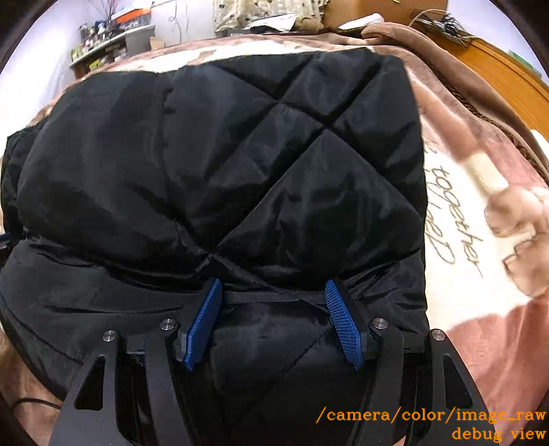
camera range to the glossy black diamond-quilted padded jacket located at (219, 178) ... 9.4 cm
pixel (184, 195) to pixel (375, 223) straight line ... 9.7 cm
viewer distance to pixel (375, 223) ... 10.0 cm
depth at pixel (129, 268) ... 10.3 cm
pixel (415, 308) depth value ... 10.4 cm
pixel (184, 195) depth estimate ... 9.7 cm
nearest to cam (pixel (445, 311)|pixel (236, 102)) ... Pixel (236, 102)
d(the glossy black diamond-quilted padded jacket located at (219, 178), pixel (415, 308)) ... 13.4 cm
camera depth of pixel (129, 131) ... 8.7 cm
